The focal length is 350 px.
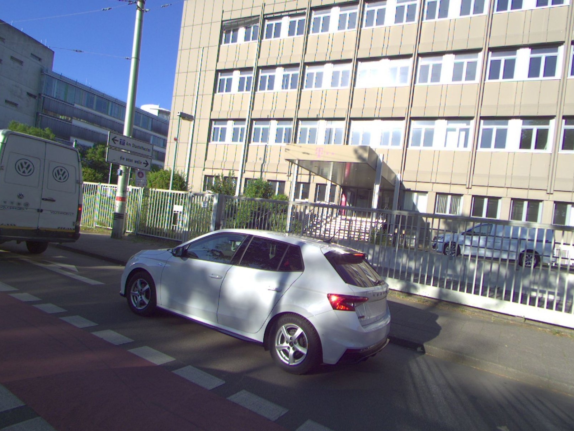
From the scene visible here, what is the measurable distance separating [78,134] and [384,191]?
63916 mm

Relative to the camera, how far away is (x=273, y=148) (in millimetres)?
31580

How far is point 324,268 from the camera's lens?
386 cm

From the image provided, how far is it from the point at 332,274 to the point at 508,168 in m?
24.5

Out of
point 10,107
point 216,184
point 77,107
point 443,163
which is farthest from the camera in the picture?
point 77,107

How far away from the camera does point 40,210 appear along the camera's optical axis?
783 centimetres

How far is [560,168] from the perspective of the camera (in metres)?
22.0

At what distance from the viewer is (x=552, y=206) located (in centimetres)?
2195

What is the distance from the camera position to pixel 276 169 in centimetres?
3112

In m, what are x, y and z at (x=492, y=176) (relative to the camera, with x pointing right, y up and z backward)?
(13.96, 2.54, -23.62)

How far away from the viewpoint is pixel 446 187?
2487 centimetres

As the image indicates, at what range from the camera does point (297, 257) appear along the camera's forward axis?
14.2 ft

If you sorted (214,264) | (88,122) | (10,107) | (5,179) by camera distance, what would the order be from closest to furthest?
(214,264)
(5,179)
(10,107)
(88,122)

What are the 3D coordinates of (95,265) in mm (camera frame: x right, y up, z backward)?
(-4629, -1165, -8703)

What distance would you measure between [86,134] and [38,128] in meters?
8.32

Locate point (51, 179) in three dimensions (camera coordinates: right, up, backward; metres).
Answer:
(-5.20, 0.77, -8.04)

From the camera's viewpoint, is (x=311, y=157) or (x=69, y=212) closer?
(x=69, y=212)

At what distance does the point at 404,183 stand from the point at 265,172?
12.1 metres

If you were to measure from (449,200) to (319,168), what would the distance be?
34.6ft

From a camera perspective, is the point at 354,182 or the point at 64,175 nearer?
the point at 64,175

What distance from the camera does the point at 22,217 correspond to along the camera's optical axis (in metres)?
7.56

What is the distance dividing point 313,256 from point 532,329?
5.38 m
